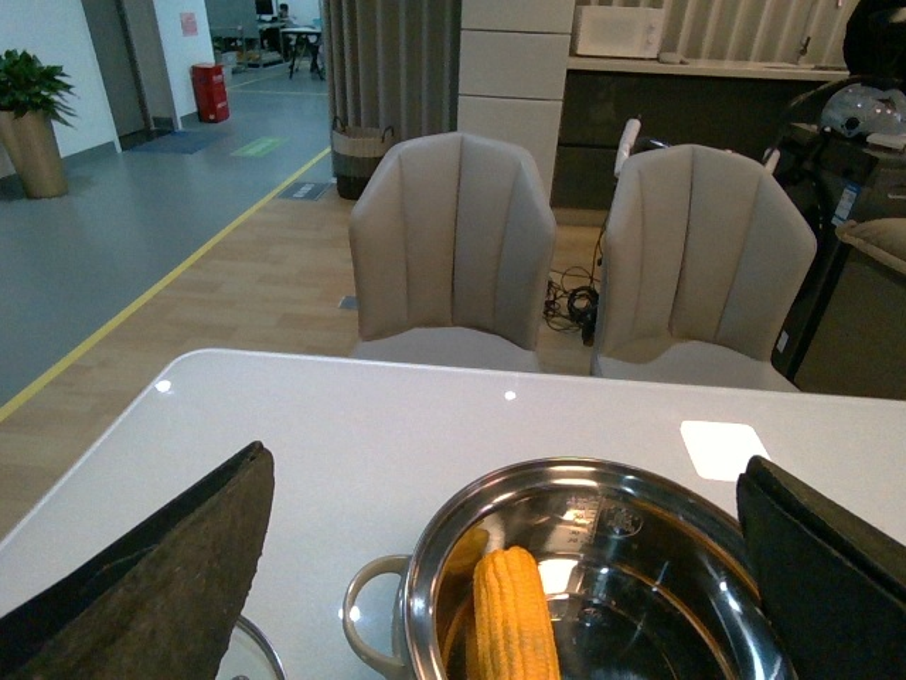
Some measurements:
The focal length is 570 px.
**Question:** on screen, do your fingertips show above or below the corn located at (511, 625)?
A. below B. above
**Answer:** B

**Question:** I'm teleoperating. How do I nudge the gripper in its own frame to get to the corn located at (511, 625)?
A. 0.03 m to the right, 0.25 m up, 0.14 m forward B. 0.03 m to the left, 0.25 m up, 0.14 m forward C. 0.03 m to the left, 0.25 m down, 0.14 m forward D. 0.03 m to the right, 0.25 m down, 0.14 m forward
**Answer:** D

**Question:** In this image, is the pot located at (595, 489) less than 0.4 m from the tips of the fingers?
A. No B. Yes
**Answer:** B

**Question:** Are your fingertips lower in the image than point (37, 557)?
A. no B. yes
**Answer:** A

